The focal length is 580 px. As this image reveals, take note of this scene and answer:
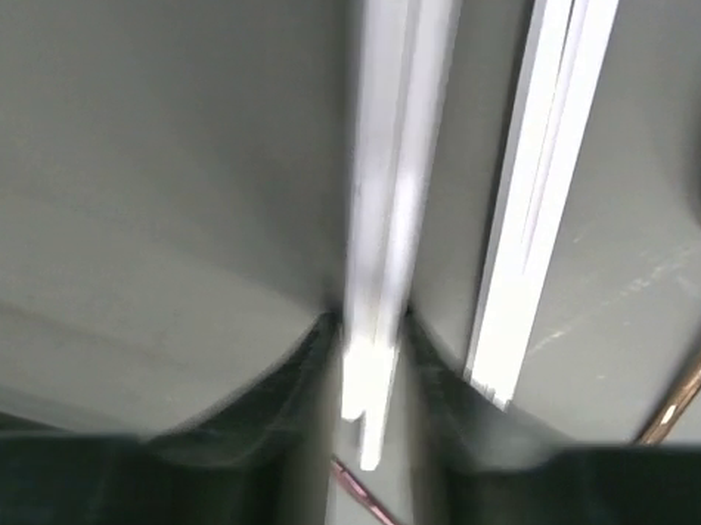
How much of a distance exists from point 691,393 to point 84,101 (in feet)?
0.553

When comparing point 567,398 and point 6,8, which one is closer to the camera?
point 6,8

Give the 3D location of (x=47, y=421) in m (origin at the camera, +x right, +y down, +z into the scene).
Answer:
(-0.118, 0.062, 0.233)

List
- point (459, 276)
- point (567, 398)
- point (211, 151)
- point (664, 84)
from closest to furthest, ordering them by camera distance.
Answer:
point (664, 84) < point (211, 151) < point (459, 276) < point (567, 398)

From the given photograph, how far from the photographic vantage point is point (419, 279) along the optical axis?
13.3 cm

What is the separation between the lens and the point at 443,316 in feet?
0.470

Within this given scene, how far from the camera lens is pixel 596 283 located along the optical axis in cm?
12.8

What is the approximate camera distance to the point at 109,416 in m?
0.222

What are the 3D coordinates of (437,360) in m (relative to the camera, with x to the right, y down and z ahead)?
(0.016, 0.018, 0.106)

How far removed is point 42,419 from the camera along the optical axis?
232mm

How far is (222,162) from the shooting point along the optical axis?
0.112 meters

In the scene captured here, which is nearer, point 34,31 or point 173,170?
point 34,31

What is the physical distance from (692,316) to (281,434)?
4.25 inches

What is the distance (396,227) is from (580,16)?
5.3 cm

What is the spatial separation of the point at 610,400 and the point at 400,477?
0.335ft

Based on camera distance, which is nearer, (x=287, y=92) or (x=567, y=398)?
(x=287, y=92)

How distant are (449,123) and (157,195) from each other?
0.063 metres

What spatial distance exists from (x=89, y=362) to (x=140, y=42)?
0.126 meters

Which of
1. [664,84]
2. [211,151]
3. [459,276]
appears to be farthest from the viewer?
[459,276]

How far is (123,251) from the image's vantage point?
0.139 metres

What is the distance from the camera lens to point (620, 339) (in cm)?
14.4

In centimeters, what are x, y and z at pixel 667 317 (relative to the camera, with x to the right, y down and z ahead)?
(7.6, 1.3, 13.5)

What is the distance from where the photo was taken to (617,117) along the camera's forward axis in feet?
0.304
